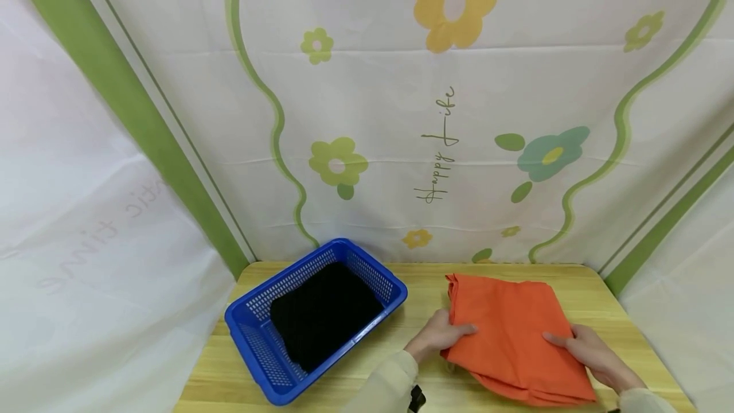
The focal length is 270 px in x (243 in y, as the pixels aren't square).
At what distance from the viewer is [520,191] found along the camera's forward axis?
56.8 centimetres

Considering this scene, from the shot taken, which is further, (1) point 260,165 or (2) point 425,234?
(2) point 425,234

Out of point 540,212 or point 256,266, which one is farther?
point 256,266

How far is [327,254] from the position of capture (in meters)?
0.737

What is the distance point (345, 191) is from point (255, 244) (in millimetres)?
374

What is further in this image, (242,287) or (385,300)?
(242,287)

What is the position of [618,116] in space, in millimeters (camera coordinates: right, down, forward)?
(428, -172, 454)

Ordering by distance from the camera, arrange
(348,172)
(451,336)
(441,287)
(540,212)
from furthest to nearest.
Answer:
(441,287), (540,212), (348,172), (451,336)

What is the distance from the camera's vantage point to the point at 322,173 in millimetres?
573

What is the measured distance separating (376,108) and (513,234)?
1.664ft

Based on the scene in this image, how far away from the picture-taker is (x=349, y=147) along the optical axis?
20.35 inches

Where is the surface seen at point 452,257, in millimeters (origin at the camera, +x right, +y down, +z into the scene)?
(247, 163, 771)

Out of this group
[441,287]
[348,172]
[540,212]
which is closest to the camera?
[348,172]

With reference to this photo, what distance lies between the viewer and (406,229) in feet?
2.269

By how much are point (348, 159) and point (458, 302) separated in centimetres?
39.1

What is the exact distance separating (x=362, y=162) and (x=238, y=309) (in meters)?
0.462

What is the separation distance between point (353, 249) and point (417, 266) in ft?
0.674

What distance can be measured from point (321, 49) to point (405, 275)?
60.5 cm

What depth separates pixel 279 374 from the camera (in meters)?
0.540

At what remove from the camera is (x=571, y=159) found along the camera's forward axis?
0.516 meters

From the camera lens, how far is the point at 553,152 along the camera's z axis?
0.498 m

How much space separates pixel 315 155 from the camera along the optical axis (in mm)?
537

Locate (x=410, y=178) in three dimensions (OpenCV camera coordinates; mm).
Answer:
(91, -67, 569)
